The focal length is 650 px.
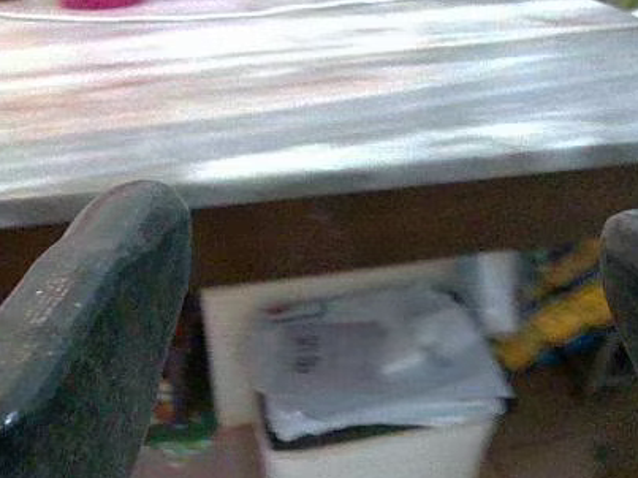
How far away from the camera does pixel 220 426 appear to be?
105.8 centimetres

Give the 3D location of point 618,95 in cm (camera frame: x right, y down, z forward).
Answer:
(20.2, -9.6, 41.2)

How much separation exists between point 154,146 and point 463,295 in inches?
27.10

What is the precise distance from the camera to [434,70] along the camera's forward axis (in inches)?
17.66

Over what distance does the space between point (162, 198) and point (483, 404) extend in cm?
78.7

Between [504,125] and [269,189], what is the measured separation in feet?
0.48

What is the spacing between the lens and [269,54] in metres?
0.48

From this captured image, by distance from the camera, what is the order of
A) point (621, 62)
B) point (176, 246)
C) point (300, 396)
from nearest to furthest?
1. point (176, 246)
2. point (621, 62)
3. point (300, 396)

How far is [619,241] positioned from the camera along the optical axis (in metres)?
0.09

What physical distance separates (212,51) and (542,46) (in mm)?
267

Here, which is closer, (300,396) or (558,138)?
(558,138)

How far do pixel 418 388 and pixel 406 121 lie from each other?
0.52m

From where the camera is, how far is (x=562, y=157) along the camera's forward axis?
345mm

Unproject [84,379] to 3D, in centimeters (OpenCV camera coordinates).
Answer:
(-2.3, 1.4, 6.6)

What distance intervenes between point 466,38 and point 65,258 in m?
0.50

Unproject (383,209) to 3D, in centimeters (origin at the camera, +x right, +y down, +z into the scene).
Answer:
(3.7, -1.7, 36.2)

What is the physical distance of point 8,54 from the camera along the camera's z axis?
48.7cm

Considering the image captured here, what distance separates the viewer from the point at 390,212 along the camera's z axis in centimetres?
36.4

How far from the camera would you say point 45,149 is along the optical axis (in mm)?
341

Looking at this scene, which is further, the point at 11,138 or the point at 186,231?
the point at 11,138

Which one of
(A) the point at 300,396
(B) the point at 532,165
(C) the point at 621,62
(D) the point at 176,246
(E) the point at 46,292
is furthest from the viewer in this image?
(A) the point at 300,396

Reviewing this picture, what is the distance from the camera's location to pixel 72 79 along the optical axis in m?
0.43

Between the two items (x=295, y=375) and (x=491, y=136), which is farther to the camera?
(x=295, y=375)
